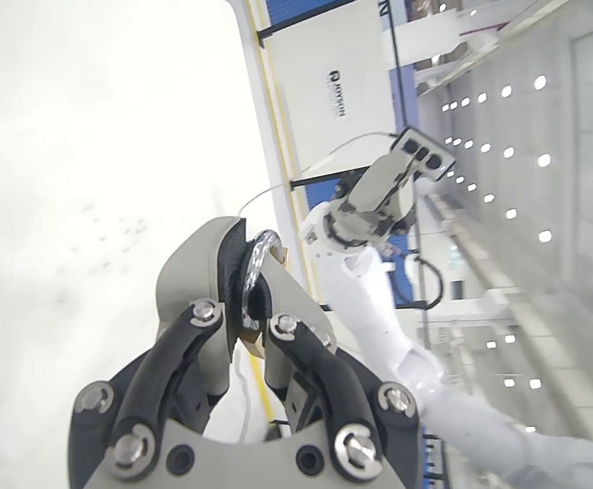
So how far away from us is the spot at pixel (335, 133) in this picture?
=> Around 299.8 centimeters.
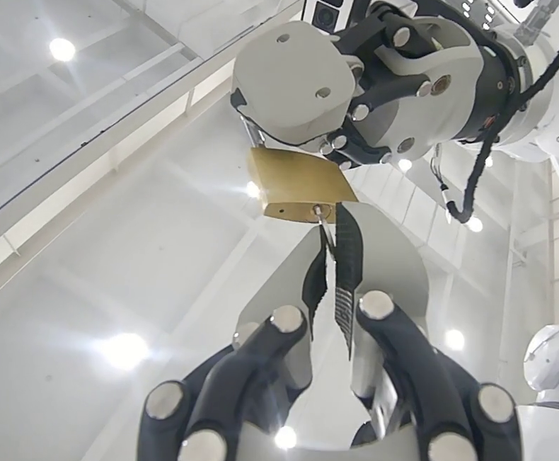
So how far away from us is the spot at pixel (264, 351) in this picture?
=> Around 8.1 centimeters.
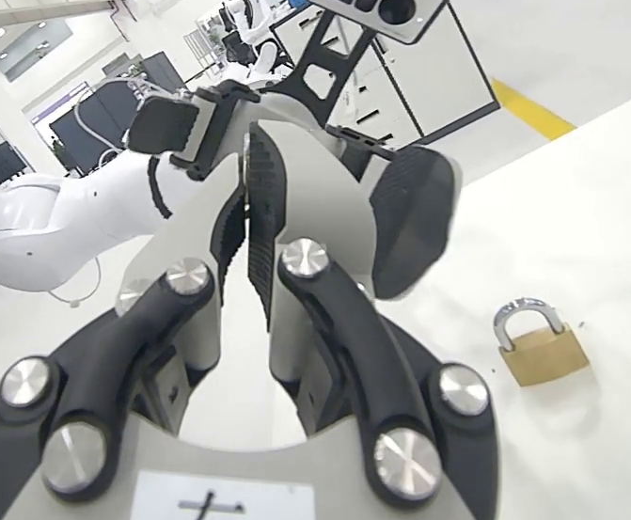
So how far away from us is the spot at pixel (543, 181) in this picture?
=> Around 46.8 centimeters.
